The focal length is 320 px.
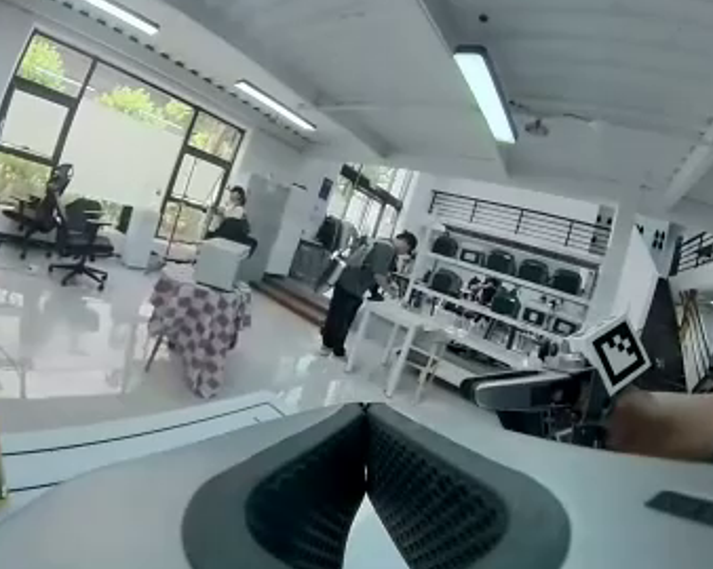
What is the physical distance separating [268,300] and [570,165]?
4.87 meters

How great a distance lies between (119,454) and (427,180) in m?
5.92

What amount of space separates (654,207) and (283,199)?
5.70 m

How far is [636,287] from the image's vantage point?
15.765 feet

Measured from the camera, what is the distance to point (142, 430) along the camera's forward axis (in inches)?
21.48

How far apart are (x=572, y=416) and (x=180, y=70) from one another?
18.280 feet

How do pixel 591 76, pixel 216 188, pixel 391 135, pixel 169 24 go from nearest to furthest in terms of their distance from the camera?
1. pixel 591 76
2. pixel 169 24
3. pixel 391 135
4. pixel 216 188

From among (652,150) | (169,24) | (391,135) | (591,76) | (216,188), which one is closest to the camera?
(591,76)

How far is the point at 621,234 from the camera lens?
10.033 ft

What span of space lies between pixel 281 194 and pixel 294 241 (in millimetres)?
948

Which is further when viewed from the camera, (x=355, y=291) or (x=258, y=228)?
(x=258, y=228)

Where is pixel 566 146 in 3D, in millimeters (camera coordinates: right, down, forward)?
(2310, -1481, 2901)

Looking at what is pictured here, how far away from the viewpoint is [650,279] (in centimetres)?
436.8

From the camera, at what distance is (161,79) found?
3.77 m

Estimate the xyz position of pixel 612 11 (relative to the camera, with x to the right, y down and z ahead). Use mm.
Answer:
(1471, -1528, 1115)

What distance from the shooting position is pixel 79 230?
283.8 centimetres

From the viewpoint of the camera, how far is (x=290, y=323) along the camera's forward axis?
4.52 metres

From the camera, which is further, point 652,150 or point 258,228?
point 258,228

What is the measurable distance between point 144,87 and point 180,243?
257.2cm

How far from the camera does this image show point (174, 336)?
197.1 cm

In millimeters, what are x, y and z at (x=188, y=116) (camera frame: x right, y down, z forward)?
(-2788, -2701, 4477)

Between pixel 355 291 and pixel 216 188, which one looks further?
pixel 216 188

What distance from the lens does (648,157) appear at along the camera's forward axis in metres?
2.34
